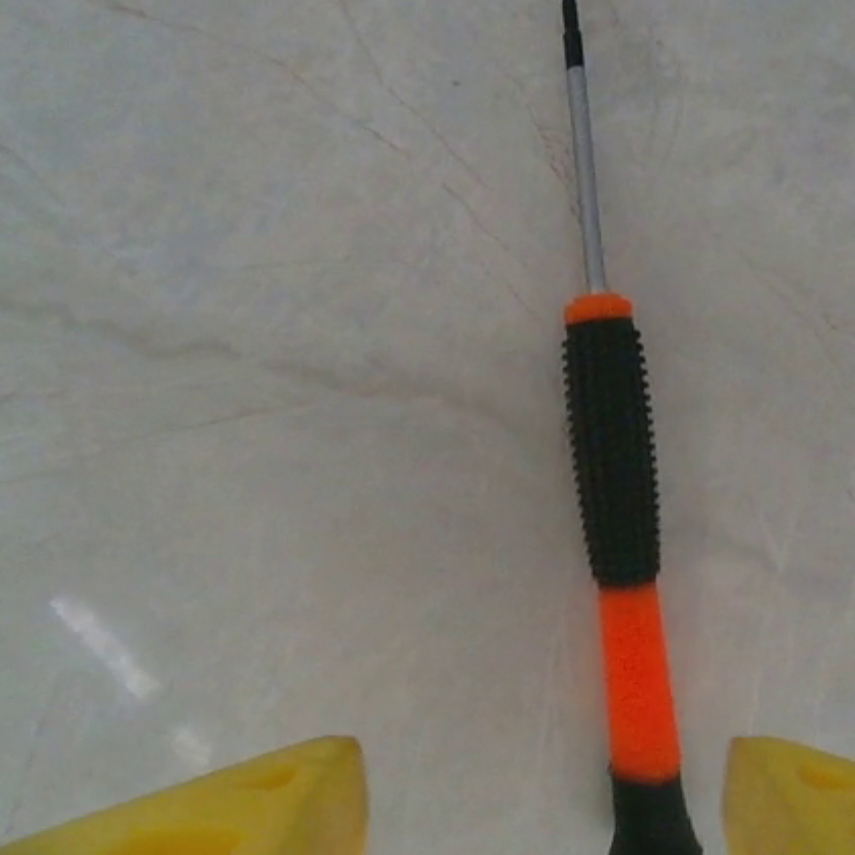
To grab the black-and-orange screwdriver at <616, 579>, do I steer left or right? right
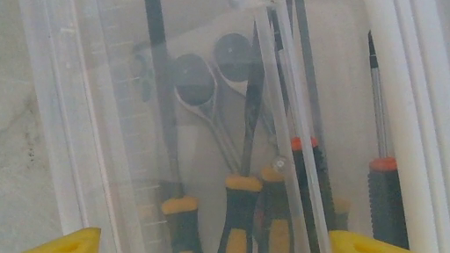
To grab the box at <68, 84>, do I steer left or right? left
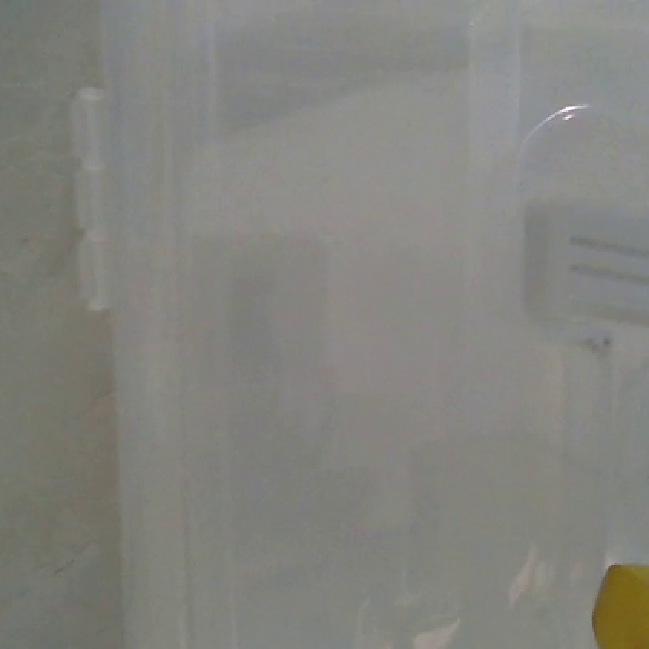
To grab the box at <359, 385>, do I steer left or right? right
